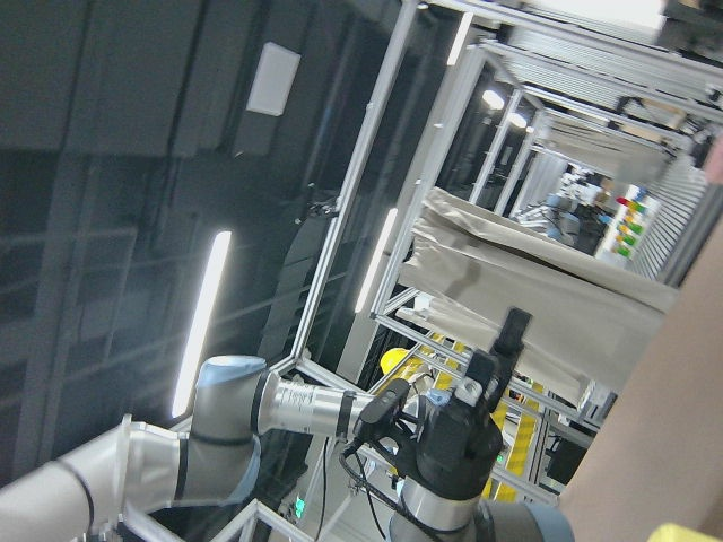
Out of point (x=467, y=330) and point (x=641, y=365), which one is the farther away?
I'd go with point (x=467, y=330).
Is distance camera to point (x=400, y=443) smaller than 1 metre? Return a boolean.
True
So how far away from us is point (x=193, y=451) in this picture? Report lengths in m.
Depth: 0.9 metres.
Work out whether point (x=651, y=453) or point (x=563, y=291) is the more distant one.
The more distant is point (x=563, y=291).
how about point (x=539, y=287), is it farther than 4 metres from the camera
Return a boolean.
False
